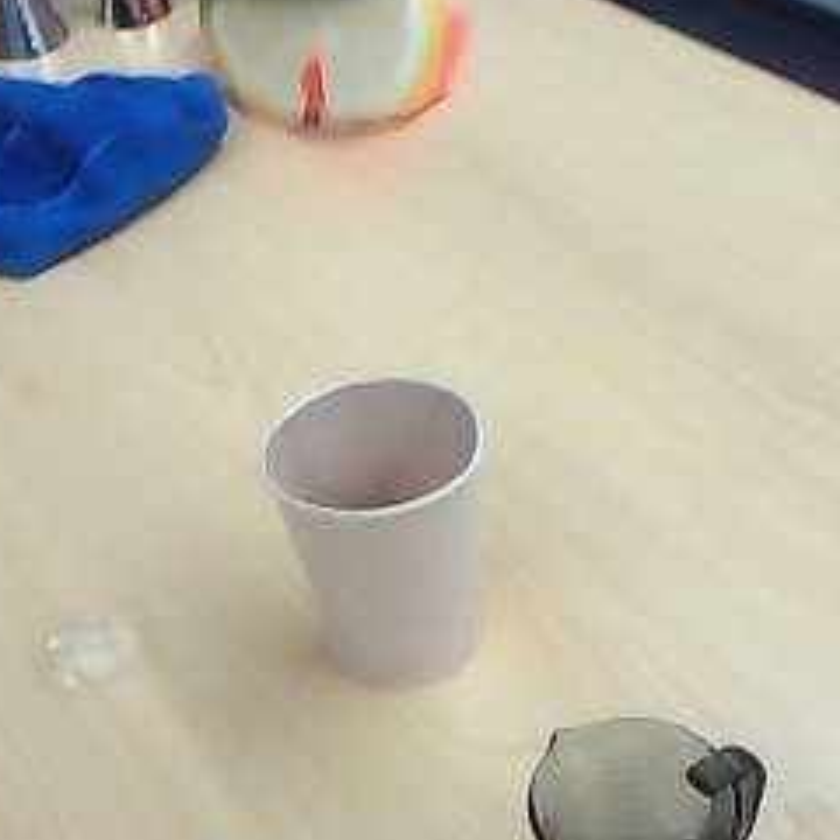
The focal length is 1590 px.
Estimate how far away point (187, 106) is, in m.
0.898
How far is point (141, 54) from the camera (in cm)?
105.4
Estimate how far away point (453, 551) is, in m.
0.532
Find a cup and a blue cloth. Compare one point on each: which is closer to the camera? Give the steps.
Cup: pixel (376, 456), depth ≈ 57.1 cm
Blue cloth: pixel (50, 166), depth ≈ 87.6 cm
Depths: 57.1 < 87.6
Answer: cup
